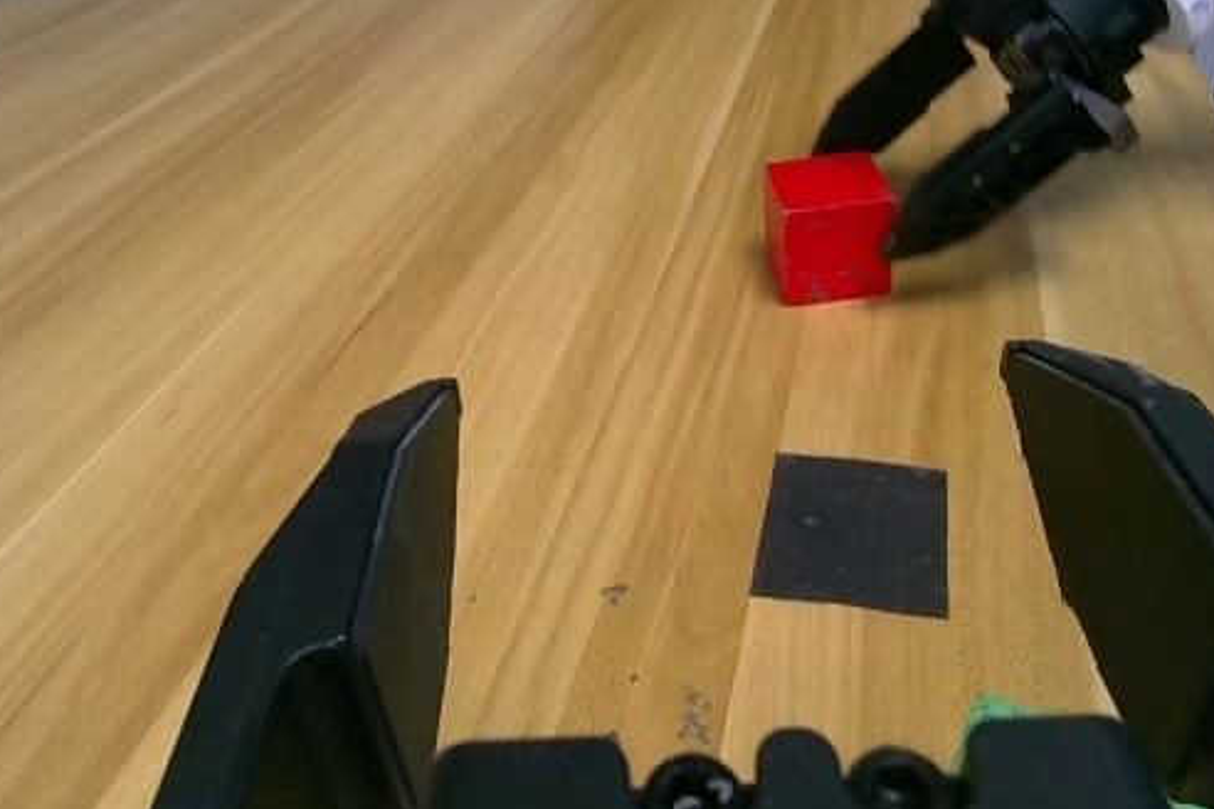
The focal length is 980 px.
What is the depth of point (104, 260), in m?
0.440
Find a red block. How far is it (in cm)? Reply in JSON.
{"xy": [832, 228], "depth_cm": 34.1}
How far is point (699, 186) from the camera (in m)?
0.441
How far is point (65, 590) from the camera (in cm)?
27.6
